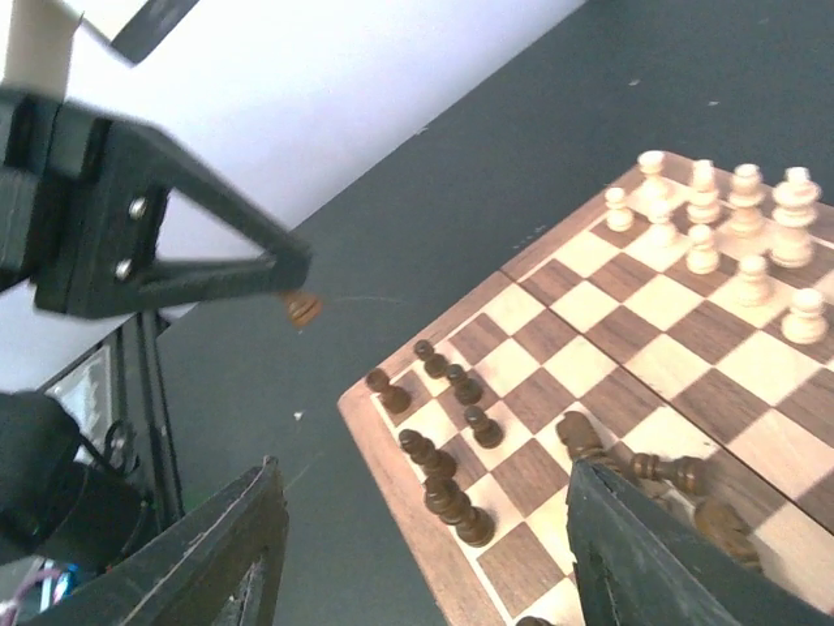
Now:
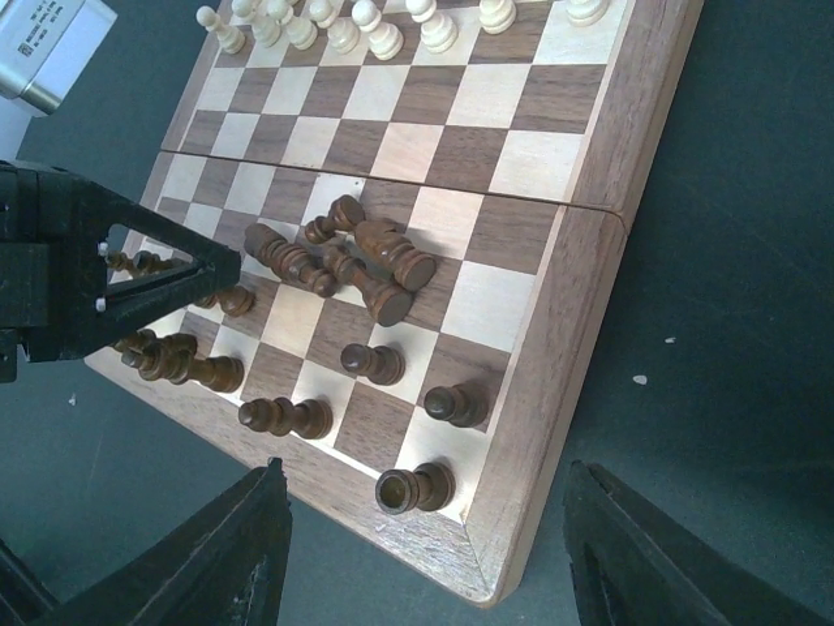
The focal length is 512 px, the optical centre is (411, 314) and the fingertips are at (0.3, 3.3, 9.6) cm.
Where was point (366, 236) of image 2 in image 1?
[713, 523]
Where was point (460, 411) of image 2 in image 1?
out of view
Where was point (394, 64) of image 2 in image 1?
[801, 352]
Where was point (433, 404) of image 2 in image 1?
out of view
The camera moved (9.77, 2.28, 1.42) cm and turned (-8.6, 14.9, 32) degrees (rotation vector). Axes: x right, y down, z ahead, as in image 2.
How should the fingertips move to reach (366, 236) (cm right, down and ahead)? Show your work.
Same point in image 1: (713, 523)
Lens distortion: small
With the camera's turn undone = (713, 523) rotated by (8.6, -14.9, -32) degrees = (589, 293)
Disparity in x = 589 - 366 = 223 px
Pixels from centre = 589 - 411 = 178 px
Depth = (focal length * move right - pixels from centre * move ahead) / disparity = (512 * 9.77 - 178 * 1.42) / 223 = (5002.24 - 252.76) / 223 = 4749.48 / 223 = 21.3 cm
Right of the camera = (x - centre x) * depth / focal length = (366 - 411) * 21.3 / 512 = -1.9 cm
Down from the camera = (y - centre y) * depth / focal length = (236 - 314) * 21.3 / 512 = -3.2 cm
From the fingertips = (right, down, depth) - fingertips = (-1.9, -3.2, 21.3) - (0.3, 3.3, 9.6) = (-2.2, -6.5, 11.7) cm
Would closing now pinch that exact spot? no
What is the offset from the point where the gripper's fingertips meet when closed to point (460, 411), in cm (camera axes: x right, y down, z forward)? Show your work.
Same point in image 1: out of view, so can't triangulate
Estimated depth: about 17.0 cm
Right of the camera = (x - centre x) * depth / focal length = (460 - 411) * 17.0 / 512 = 1.6 cm
Down from the camera = (y - centre y) * depth / focal length = (411 - 314) * 17.0 / 512 = 3.2 cm
From the fingertips = (right, down, depth) - fingertips = (1.6, 3.2, 17.0) - (0.3, 3.3, 9.6) = (1.3, -0.1, 7.4) cm
Would closing now pinch that exact spot? no
